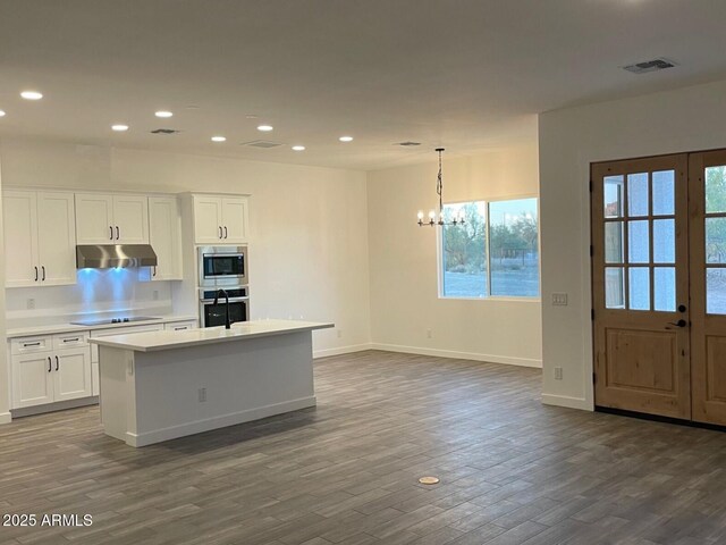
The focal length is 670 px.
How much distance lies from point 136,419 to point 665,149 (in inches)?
199

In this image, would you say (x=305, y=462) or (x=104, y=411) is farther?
(x=104, y=411)

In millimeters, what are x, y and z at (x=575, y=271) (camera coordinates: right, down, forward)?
(2052, -5, 6500)

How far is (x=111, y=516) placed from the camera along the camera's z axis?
4094 mm

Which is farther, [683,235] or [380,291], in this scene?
[380,291]

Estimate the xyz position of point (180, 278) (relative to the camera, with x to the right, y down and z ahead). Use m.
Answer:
(-2.27, 0.08, 8.41)

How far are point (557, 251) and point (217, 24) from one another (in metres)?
4.08

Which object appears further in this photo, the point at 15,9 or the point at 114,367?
the point at 114,367

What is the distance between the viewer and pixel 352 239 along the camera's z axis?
1079 centimetres

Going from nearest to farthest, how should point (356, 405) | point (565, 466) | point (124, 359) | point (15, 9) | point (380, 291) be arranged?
point (15, 9) < point (565, 466) < point (124, 359) < point (356, 405) < point (380, 291)

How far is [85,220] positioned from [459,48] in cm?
497

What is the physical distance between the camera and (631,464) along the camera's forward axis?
4812 mm

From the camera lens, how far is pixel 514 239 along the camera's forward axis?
9172 mm

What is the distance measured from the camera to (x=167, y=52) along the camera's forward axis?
437cm

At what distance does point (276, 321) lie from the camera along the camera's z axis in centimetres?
713

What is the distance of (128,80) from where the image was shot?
5.00 m

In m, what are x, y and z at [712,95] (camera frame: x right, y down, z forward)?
(2.90, -1.46, 5.58)

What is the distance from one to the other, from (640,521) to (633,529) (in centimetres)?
14

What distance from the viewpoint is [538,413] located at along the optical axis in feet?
21.0

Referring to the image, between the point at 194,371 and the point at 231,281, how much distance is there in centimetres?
281

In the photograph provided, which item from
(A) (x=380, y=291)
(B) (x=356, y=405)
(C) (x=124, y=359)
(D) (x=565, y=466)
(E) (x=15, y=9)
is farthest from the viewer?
(A) (x=380, y=291)

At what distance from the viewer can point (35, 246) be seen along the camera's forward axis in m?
7.19

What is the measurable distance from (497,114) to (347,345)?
16.8ft
